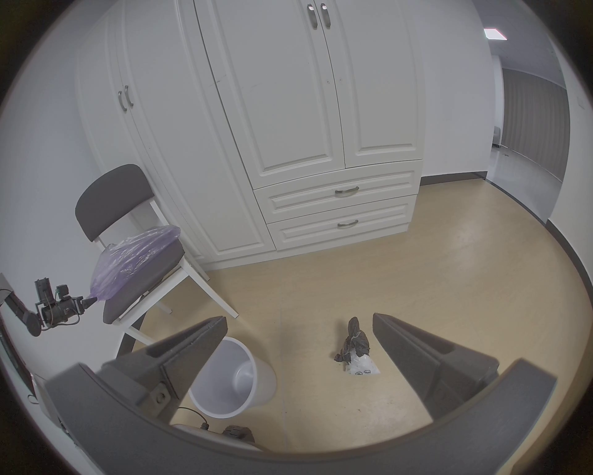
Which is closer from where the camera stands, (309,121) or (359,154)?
(309,121)

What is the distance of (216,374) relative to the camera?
0.410 metres

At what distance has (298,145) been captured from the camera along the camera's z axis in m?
0.552

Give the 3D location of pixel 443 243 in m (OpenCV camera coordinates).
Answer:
(0.855, 0.033, 0.729)

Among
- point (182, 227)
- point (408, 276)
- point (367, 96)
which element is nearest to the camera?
point (367, 96)

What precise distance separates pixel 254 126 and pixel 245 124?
0.035 m

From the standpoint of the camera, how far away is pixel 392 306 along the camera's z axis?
578 millimetres

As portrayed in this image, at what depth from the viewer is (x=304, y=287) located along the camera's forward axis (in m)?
0.760

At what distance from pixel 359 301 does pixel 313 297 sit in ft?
0.687

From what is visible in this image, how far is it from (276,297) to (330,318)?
0.273m

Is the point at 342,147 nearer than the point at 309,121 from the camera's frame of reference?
No

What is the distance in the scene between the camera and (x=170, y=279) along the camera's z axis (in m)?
0.428

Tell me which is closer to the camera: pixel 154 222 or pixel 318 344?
pixel 318 344

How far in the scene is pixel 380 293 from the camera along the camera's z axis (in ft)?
2.097

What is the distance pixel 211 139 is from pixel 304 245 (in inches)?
26.59

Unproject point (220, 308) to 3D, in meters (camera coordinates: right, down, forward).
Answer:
(-0.402, 0.370, 0.751)

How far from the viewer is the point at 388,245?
83.2cm

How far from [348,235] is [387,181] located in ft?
1.120

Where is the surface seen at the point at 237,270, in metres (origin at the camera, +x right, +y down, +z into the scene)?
(-0.360, 0.197, 0.941)

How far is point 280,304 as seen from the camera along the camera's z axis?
2.340 ft

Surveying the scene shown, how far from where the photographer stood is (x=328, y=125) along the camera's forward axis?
0.507 meters

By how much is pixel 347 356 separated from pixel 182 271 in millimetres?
601

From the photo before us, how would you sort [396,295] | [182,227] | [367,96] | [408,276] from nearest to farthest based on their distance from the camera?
[367,96], [396,295], [408,276], [182,227]
